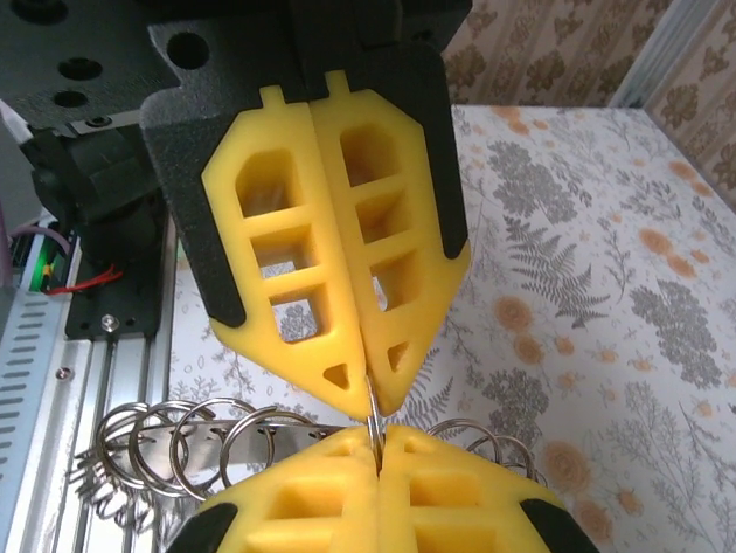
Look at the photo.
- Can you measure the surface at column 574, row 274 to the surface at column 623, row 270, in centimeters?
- About 6.4 centimeters.
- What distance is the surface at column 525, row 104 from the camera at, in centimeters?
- Somewhere near 78.2 centimeters.
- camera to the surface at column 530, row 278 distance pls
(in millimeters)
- Maybe 487 millimeters.
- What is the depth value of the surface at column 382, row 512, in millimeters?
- It's 60 millimeters away.
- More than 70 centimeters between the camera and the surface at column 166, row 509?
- no
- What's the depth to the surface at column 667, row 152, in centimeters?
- The surface at column 667, row 152 sits about 67.5 centimeters away.
